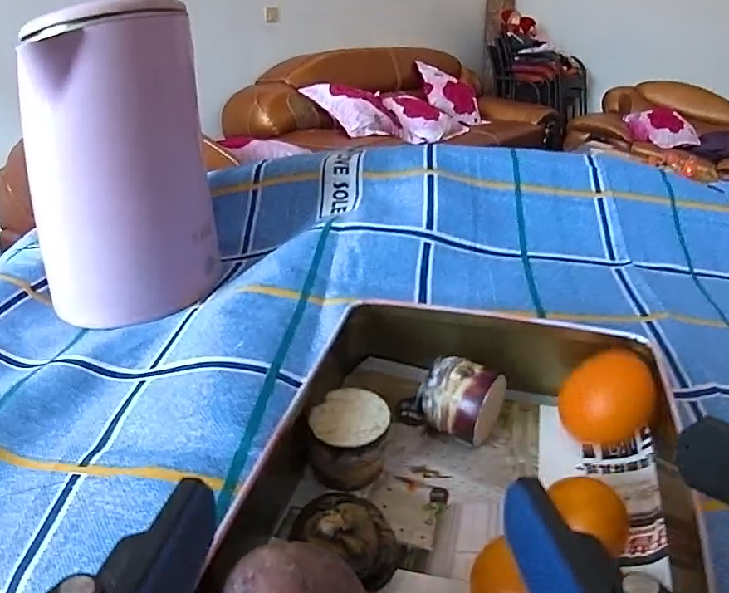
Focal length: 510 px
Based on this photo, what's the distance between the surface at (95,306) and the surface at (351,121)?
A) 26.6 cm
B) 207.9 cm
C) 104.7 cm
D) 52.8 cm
B)
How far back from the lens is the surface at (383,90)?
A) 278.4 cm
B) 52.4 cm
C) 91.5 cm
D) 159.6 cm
A)
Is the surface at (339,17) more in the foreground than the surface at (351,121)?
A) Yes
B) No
B)
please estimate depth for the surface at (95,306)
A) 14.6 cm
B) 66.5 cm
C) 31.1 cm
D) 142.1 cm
C)
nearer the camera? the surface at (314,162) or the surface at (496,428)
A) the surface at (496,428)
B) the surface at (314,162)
A)
